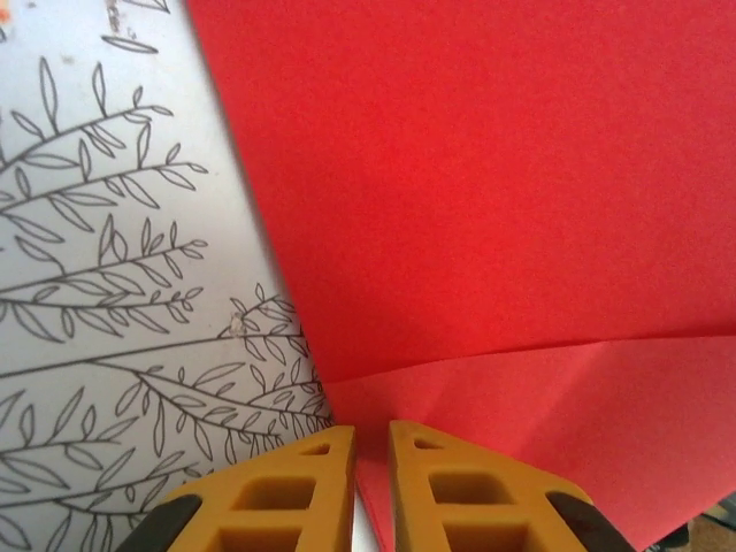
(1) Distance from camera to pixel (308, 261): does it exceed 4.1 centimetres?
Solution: yes
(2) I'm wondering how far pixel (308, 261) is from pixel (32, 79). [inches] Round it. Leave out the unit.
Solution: 2
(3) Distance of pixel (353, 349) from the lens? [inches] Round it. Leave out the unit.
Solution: 4
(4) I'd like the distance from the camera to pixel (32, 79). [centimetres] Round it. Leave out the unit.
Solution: 6
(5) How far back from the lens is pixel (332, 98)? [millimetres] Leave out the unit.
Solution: 80
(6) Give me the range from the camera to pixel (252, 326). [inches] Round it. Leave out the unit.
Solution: 3
